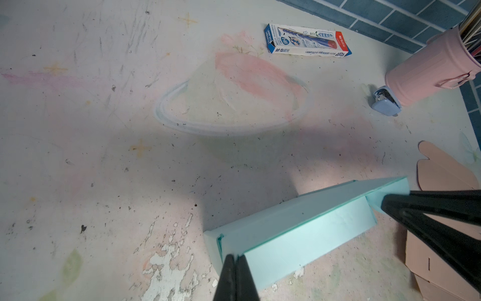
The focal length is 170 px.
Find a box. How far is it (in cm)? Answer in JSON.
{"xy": [289, 40], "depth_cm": 32.0}
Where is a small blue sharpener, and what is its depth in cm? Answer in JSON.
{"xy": [386, 104], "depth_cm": 35.0}
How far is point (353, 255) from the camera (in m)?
0.272
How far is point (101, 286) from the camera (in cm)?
17.8
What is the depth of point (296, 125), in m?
0.298
